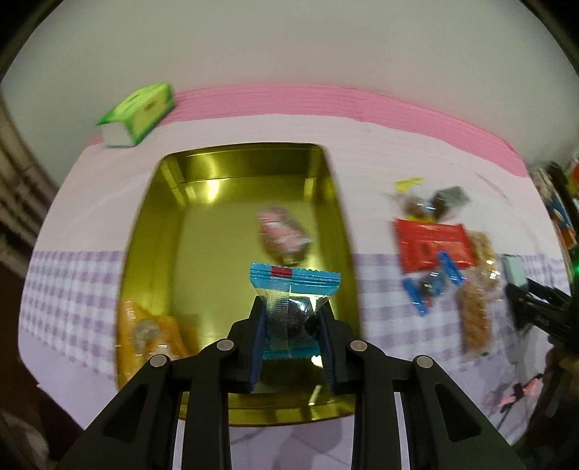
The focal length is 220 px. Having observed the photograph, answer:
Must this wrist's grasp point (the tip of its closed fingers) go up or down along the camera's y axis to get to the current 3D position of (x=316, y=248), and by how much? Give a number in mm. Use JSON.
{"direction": "up", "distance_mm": 31}

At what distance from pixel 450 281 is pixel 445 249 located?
0.043m

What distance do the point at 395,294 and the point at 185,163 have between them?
0.252 metres

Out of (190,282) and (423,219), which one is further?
(423,219)

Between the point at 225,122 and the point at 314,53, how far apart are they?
23.6 centimetres

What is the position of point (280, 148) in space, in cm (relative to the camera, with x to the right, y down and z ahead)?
(-0.9, -9.7, 21.0)

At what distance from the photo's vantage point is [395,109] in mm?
358

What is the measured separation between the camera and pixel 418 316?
0.586ft

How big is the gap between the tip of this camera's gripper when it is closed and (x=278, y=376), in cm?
7.6

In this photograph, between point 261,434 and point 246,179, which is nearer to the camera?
point 261,434

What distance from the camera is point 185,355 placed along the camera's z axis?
143 mm

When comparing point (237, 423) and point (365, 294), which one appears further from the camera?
point (365, 294)

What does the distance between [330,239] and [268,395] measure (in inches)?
5.92

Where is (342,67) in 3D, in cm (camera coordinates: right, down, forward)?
(10.8, -36.3, 34.1)

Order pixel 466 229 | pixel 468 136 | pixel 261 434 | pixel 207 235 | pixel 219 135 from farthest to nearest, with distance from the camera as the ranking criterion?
pixel 468 136
pixel 219 135
pixel 466 229
pixel 207 235
pixel 261 434

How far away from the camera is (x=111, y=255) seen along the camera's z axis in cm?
18.9

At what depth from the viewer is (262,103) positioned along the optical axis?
1.093 ft

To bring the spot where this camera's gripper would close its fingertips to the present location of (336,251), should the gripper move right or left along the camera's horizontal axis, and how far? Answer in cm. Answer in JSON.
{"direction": "right", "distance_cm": 4.0}

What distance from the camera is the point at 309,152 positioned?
0.214m

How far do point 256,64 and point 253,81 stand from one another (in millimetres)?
41

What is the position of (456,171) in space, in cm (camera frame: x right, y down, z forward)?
(28.3, -12.5, 28.7)

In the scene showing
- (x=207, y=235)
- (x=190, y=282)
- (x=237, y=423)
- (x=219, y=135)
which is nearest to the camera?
(x=237, y=423)

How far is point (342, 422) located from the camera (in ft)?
0.448

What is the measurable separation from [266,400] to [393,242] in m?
0.192

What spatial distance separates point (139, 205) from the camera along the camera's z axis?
22.2 centimetres

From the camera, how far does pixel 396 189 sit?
0.252 meters

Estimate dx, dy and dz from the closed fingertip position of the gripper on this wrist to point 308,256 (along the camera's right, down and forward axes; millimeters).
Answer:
(17, -24, 73)
